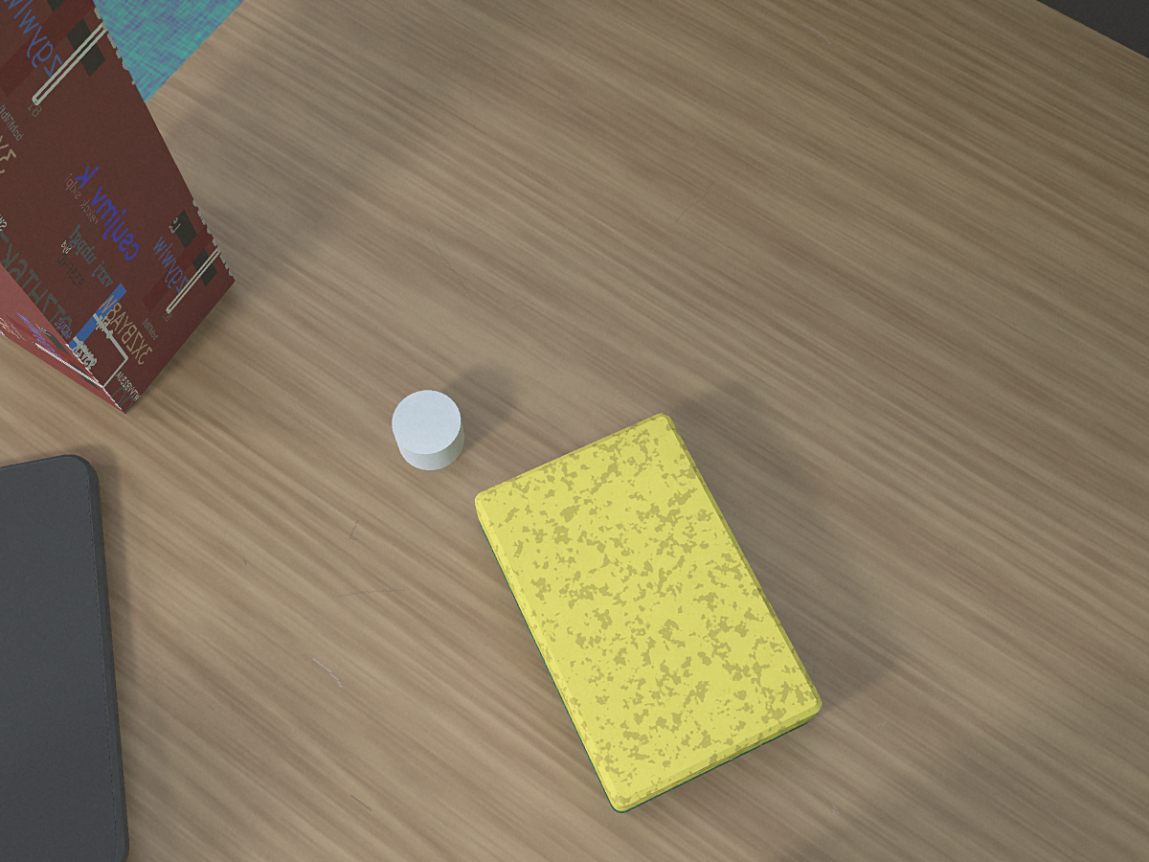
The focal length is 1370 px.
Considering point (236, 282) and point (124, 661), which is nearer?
point (124, 661)

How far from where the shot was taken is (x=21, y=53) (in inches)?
13.95

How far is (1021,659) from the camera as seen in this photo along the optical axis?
1.522 ft

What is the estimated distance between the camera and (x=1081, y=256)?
520 millimetres

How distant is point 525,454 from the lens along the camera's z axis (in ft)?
1.61

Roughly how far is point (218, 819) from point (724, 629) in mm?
176

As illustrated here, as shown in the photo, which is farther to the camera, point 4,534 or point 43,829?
point 4,534

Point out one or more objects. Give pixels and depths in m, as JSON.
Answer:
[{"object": "sponge", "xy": [645, 611], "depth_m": 0.445}]

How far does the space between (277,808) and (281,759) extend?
16mm

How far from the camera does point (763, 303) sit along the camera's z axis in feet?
1.69

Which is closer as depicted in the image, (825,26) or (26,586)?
(26,586)

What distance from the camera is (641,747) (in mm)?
429

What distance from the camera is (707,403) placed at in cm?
49.9

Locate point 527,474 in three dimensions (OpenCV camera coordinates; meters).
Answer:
(-0.016, 0.015, 0.463)

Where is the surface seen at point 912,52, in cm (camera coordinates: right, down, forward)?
(13.7, -15.4, 55.5)

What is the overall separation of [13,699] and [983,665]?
0.33 metres

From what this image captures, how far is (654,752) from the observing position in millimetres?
429

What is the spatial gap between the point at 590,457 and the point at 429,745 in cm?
11.0
